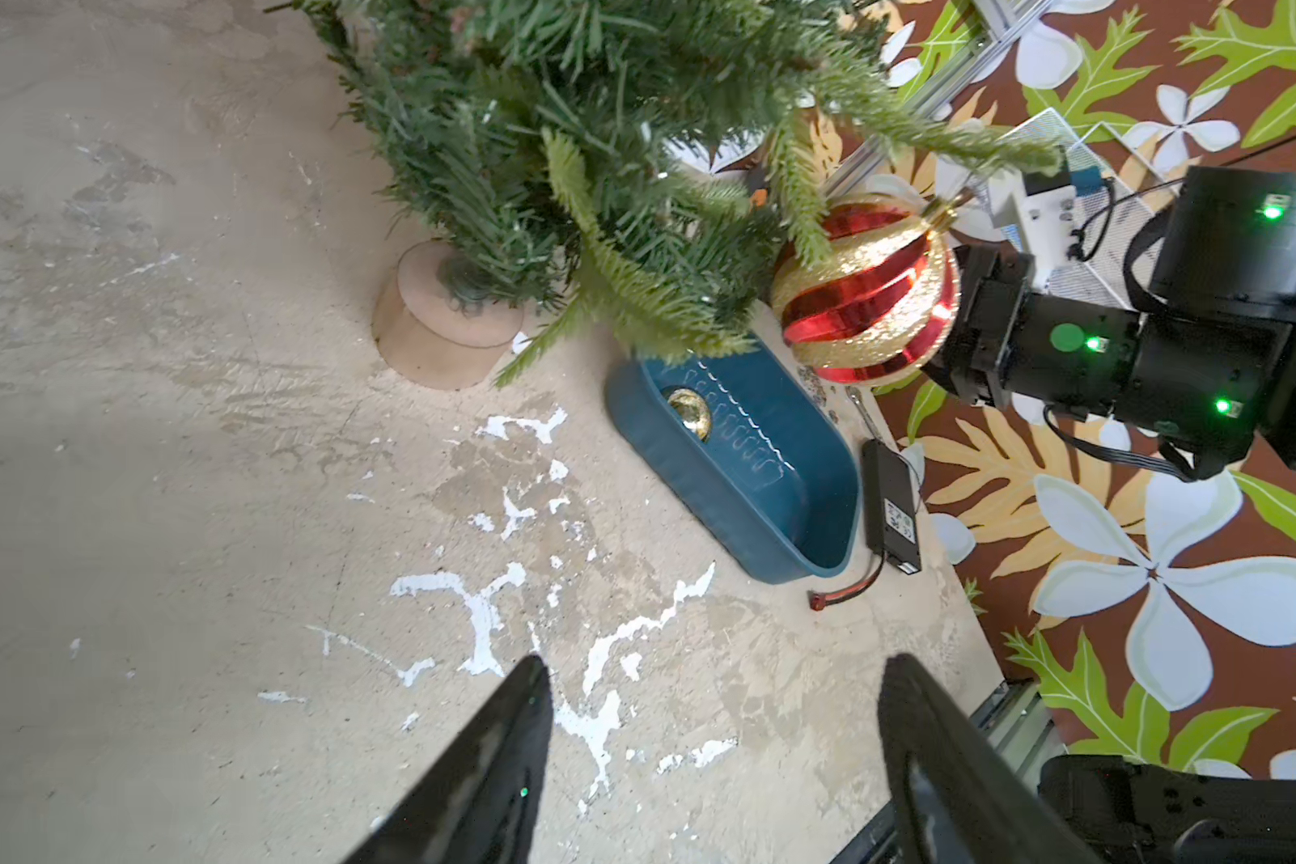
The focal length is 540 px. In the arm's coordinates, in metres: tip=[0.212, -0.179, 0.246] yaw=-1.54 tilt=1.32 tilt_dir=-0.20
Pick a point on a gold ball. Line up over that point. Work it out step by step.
Gold ball: pixel (687, 400)
Where the gripper would land: (342, 830)
Error right in the picture ≈ 0.124 m
Error up in the picture ≈ 0.256 m
Picture right, in the arm's axes = (cos(yaw), sin(yaw)) = (cos(-1.54), sin(-1.54)) = (0.031, -1.000)
Picture up, in the arm's axes = (-sin(yaw), cos(yaw)) = (1.000, 0.031)
Move = error right × picture right + error up × picture up = 0.124 × (0.031, -1.000) + 0.256 × (1.000, 0.031) = (0.260, -0.116) m
New position = tip + move = (0.212, -0.179) + (0.260, -0.116) = (0.472, -0.295) m
Distance to move = √(0.260² + (-0.116)²) = 0.285 m
Lined up to begin with (within 0.02 m)? 0.285 ≥ 0.02, so no
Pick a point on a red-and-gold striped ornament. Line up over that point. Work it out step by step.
Red-and-gold striped ornament: pixel (865, 310)
Where the gripper would land: (342, 830)
Error right in the picture ≈ 0.059 m
Error up in the picture ≈ 0.130 m
Picture right, in the arm's axes = (cos(yaw), sin(yaw)) = (cos(-1.54), sin(-1.54)) = (0.031, -1.000)
Picture up, in the arm's axes = (-sin(yaw), cos(yaw)) = (1.000, 0.031)
Move = error right × picture right + error up × picture up = 0.059 × (0.031, -1.000) + 0.130 × (1.000, 0.031) = (0.132, -0.055) m
New position = tip + move = (0.212, -0.179) + (0.132, -0.055) = (0.344, -0.234) m
Distance to move = √(0.132² + (-0.055)²) = 0.143 m
Lined up to begin with (within 0.02 m)? 0.143 ≥ 0.02, so no
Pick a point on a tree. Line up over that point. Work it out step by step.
Tree: pixel (552, 50)
Where the gripper would land: (342, 830)
Error right in the picture ≈ -0.071 m (measured parallel to the ground, though from here the point appears right of the landing spot)
Error up in the picture ≈ 0.145 m
Picture right, in the arm's axes = (cos(yaw), sin(yaw)) = (cos(-1.54), sin(-1.54)) = (0.031, -1.000)
Picture up, in the arm's axes = (-sin(yaw), cos(yaw)) = (1.000, 0.031)
Move = error right × picture right + error up × picture up = -0.071 × (0.031, -1.000) + 0.145 × (1.000, 0.031) = (0.143, 0.075) m
New position = tip + move = (0.212, -0.179) + (0.143, 0.075) = (0.355, -0.104) m
Distance to move = √(0.143² + 0.075²) = 0.161 m
Lined up to begin with (within 0.02 m)? 0.161 ≥ 0.02, so no
